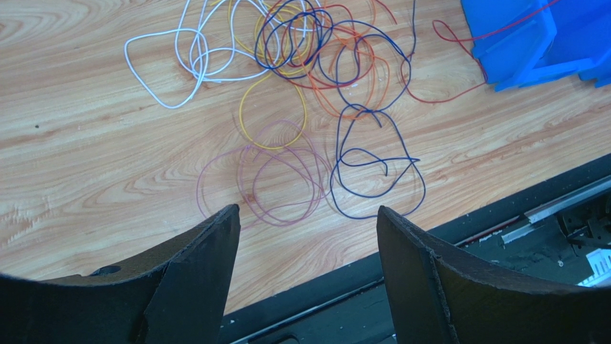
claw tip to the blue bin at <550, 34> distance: 37.7 cm
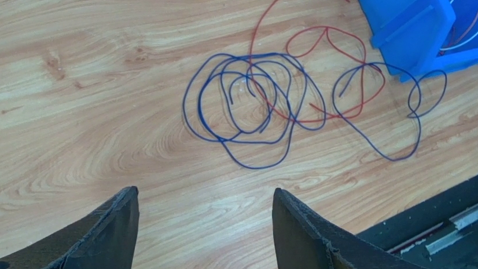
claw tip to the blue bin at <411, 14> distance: 40.5 cm
